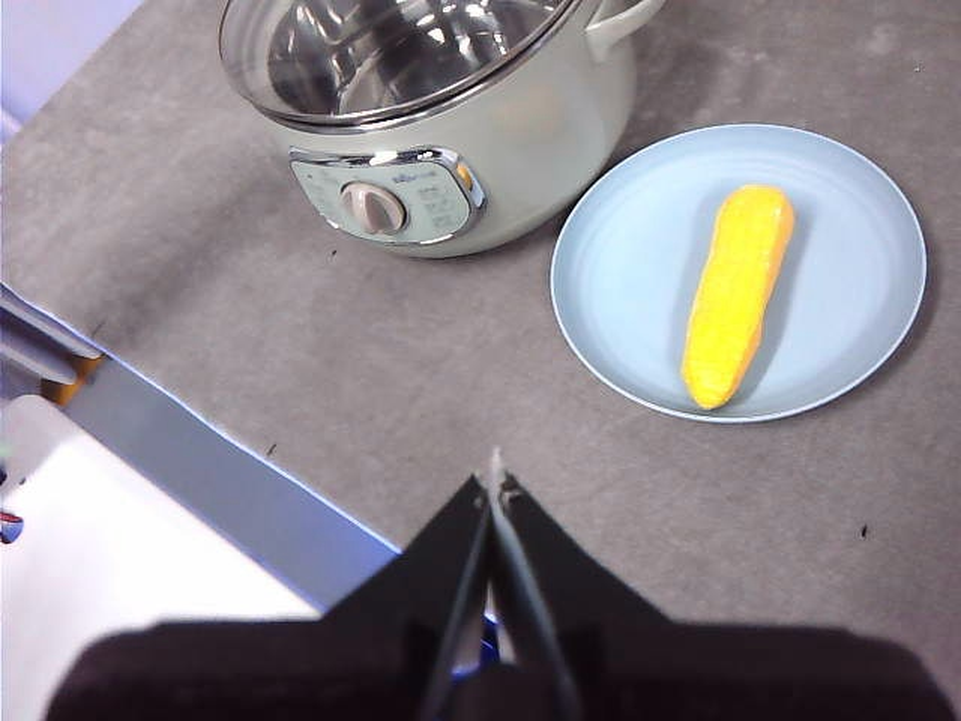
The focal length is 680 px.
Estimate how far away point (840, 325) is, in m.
0.368
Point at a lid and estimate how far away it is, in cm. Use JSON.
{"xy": [311, 60], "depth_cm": 46.4}
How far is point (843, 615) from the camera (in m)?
0.311
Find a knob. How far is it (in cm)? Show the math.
Location: (376, 206)
Edge pixels: (351, 184), (398, 230)
Size in pixels = √((398 - 351)² + (230 - 184)²) = 66 px
Real size ≈ 3.7 cm
Distance from the camera = focal length · real size / size in pixels = 680 · 3.7 / 66 = 38.1 cm
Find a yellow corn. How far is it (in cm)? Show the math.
Location: (756, 217)
Edge pixels: (701, 405), (765, 187)
Size in pixels = √((765 - 701)² + (405 - 187)²) = 227 px
Real size ≈ 12.9 cm
Distance from the camera = focal length · real size / size in pixels = 680 · 12.9 / 227 = 38.6 cm
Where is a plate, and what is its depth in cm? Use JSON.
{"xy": [635, 239], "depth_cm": 43.0}
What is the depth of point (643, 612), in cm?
8.1
